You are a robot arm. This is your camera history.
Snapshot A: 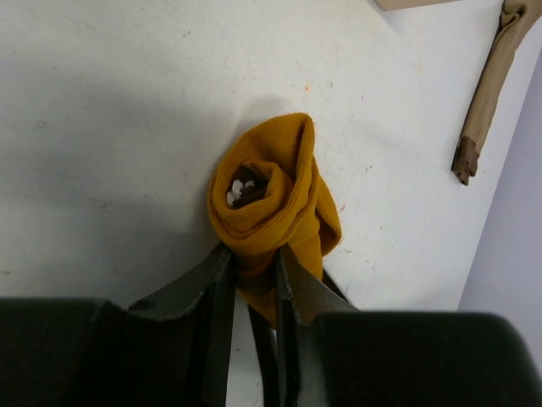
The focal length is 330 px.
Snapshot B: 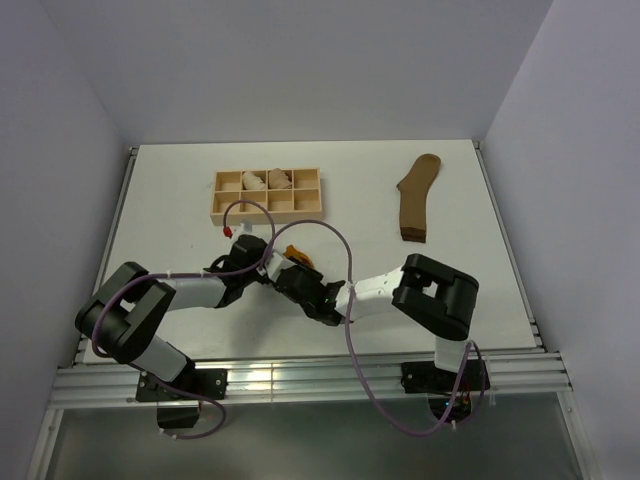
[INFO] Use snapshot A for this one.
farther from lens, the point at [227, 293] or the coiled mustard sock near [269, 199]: the coiled mustard sock near [269, 199]
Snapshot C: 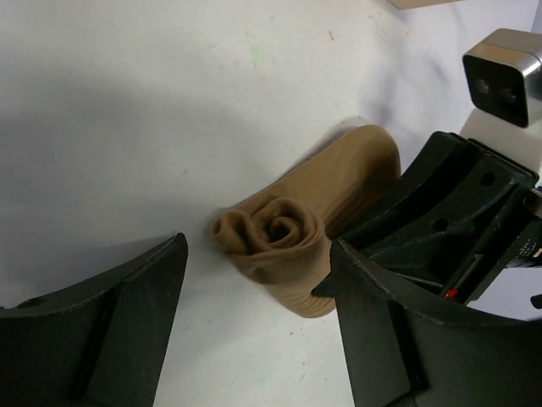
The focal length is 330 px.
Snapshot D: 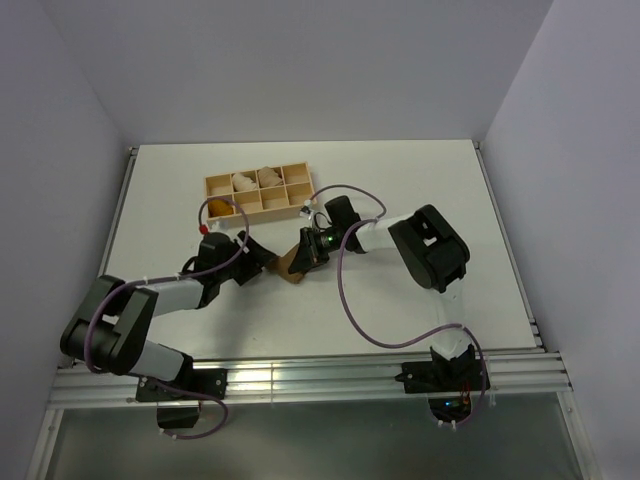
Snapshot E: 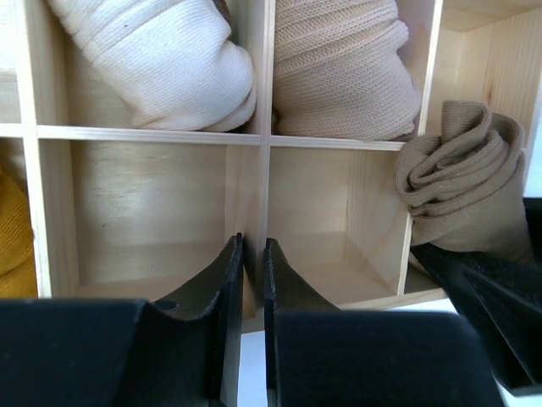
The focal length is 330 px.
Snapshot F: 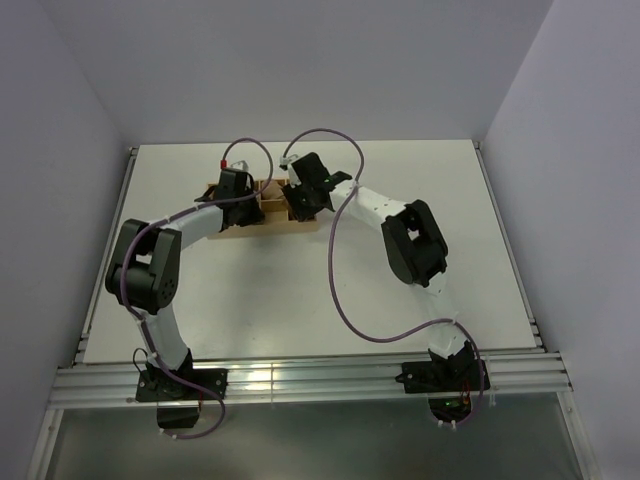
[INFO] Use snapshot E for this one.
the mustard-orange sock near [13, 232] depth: 13 centimeters
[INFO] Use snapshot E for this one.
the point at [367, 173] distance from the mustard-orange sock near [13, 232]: 16 centimeters
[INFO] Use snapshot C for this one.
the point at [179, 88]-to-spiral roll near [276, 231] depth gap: 4 centimeters
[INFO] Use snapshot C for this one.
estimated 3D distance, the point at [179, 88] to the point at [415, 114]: 25 centimeters
